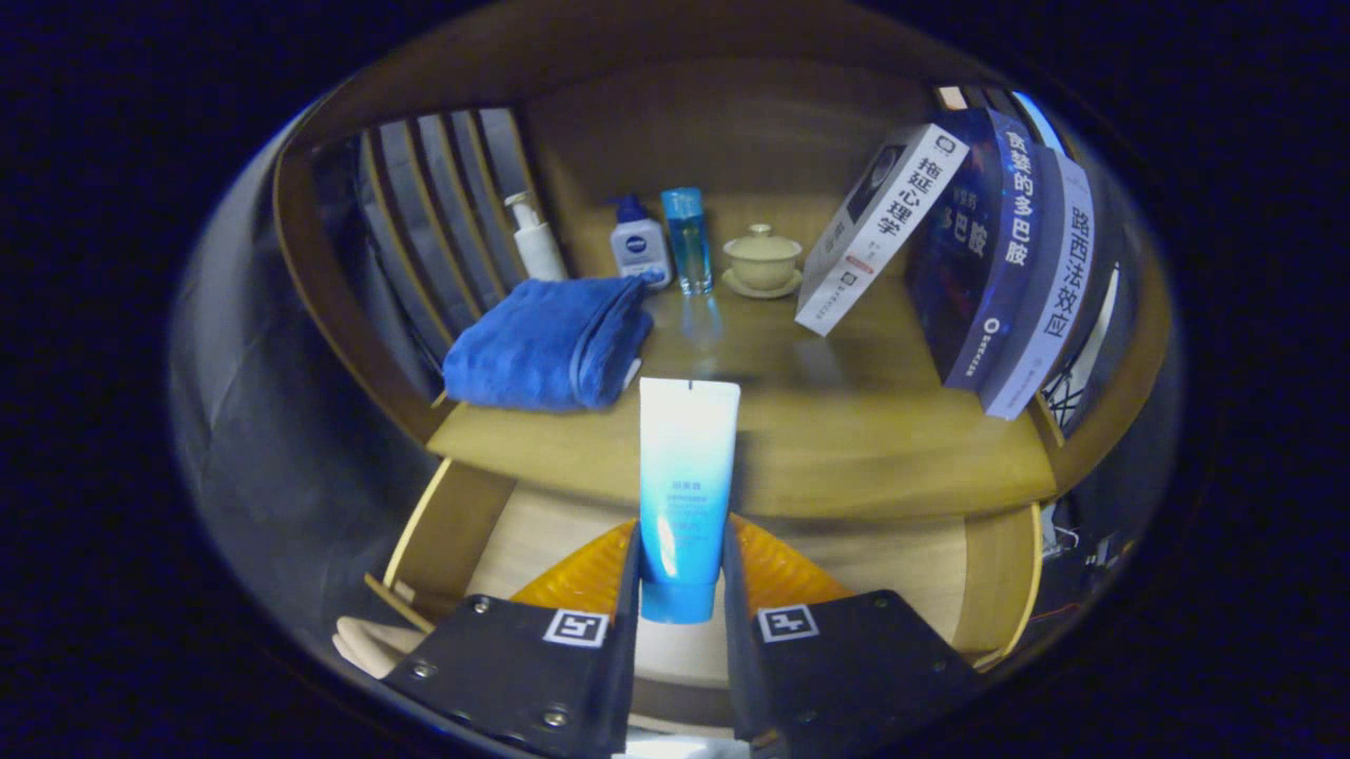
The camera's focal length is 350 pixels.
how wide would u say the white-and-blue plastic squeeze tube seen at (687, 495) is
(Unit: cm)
3.3 cm
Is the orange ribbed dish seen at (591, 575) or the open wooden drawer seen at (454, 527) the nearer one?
The orange ribbed dish
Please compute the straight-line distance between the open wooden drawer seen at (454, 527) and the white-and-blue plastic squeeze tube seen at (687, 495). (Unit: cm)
28.4 cm
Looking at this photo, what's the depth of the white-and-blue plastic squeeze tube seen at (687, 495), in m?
0.120 m
